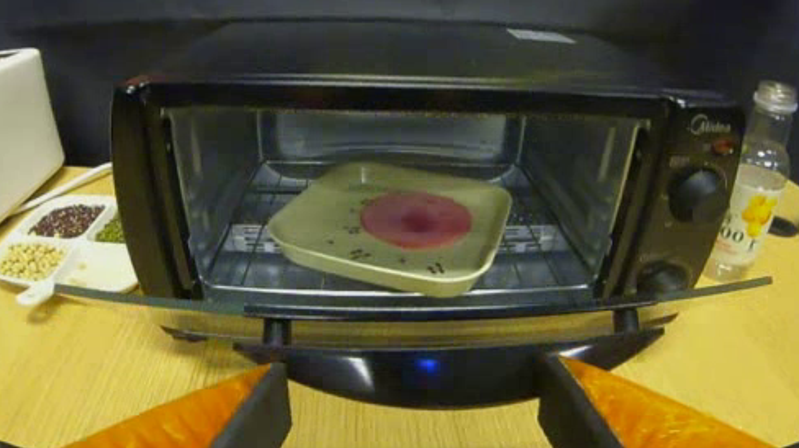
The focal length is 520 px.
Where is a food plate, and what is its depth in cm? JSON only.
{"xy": [395, 228], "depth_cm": 32.9}
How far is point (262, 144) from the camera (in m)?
0.44
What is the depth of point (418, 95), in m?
0.22
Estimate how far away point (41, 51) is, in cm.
49.2
